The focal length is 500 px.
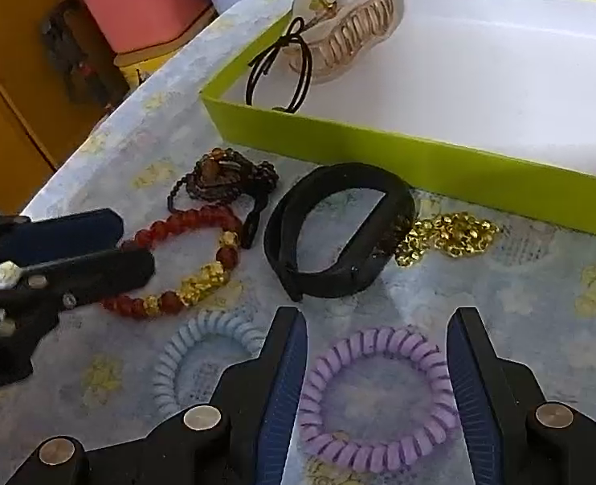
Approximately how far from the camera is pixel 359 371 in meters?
0.167

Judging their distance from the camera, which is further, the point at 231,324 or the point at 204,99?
the point at 204,99

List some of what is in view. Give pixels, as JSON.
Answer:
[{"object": "purple coil hair tie", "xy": [376, 400]}, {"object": "blue coil tie", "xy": [207, 351]}]

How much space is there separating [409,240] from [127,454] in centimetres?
14.2

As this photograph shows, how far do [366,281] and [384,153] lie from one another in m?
0.055

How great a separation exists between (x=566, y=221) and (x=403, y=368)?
8.3 centimetres

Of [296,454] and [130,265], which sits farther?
[130,265]

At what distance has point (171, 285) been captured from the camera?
225 mm

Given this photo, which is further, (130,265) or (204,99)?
(204,99)

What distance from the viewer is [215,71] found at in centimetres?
34.5

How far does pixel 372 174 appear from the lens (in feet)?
0.691

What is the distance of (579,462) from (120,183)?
11.17 inches

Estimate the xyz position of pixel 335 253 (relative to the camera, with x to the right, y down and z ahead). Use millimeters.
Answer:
(15, 5, 203)

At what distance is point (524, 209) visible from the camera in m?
0.177

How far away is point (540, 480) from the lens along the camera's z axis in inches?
2.51

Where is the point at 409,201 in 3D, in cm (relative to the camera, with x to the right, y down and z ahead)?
(4.4, -1.6, 19.2)

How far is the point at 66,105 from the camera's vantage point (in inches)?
33.62

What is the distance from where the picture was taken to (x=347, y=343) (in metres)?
0.170
